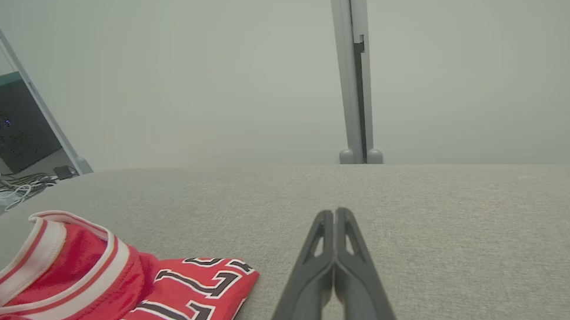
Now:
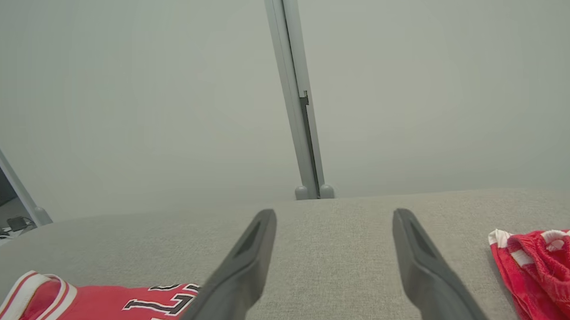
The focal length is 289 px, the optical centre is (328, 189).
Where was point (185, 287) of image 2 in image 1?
[227, 263]
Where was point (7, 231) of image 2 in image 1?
[54, 179]
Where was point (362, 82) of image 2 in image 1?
[431, 25]
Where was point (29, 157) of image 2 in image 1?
[68, 105]
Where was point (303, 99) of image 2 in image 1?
[358, 46]
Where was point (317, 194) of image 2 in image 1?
[364, 159]
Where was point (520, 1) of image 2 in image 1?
out of view
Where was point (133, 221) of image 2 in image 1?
[169, 176]
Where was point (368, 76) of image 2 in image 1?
[440, 18]
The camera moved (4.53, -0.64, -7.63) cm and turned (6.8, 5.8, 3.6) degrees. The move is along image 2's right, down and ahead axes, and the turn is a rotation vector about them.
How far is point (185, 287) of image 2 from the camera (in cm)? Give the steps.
In image 1: (227, 263)
Lens distortion: small
With the camera's turn undone = (227, 263) rotated by (-6.8, -5.8, -3.6) degrees = (194, 313)
Shift in y = 313 − 287 = 26 px
Pixels from centre = 313 − 189 = 124 px
Depth = (focal length × move down − pixels from centre × move ahead) ÷ shift = (289 × (-0.64) − 124 × (-7.63)) ÷ 26 = (-184.96 − (-946.12)) ÷ 26 = 761.16 ÷ 26 = 29.3 cm
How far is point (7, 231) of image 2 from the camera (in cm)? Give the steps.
In image 1: (54, 179)
Lens distortion: too large to triangulate
Estimated depth ≈ 127.8 cm
